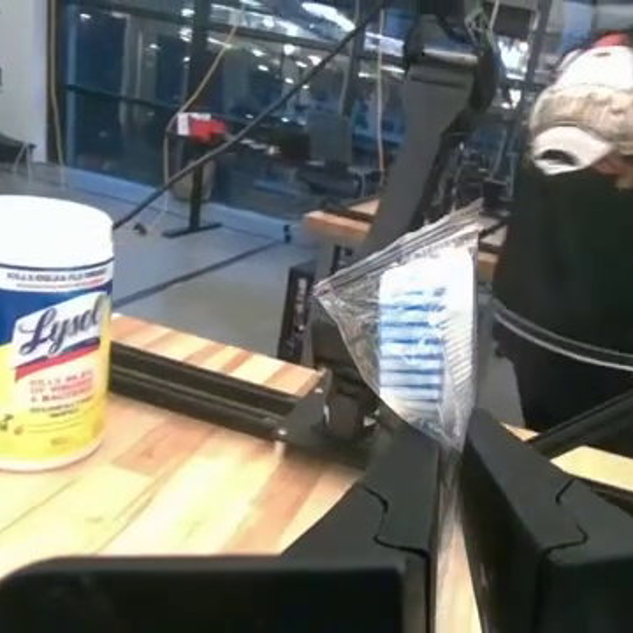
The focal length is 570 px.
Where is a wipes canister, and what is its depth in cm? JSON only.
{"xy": [32, 240], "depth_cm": 41.7}
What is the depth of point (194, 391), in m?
0.633
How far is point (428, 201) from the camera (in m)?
0.534
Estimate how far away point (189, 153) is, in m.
4.302
